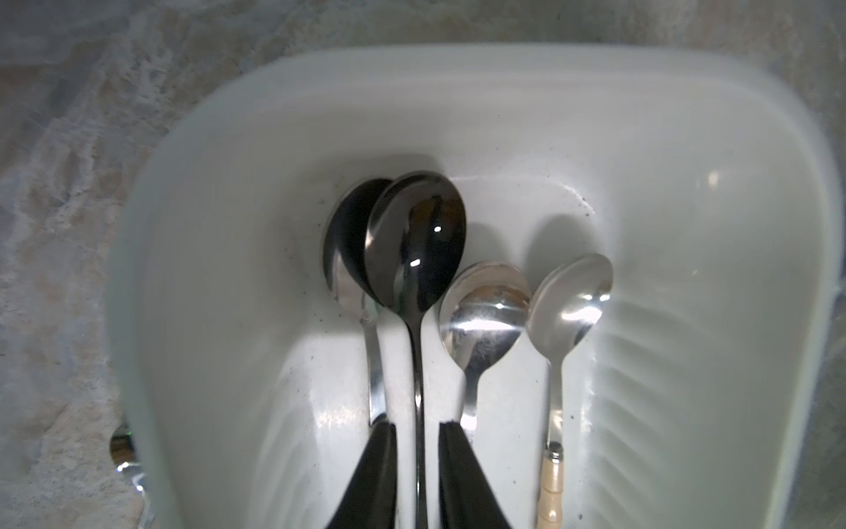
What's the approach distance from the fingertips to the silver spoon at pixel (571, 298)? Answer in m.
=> 0.034
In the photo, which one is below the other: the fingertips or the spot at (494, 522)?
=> the spot at (494, 522)
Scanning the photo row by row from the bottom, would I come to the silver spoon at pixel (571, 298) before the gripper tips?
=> no
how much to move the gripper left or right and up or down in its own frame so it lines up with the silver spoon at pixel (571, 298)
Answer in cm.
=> 5.8 right / 2.8 up
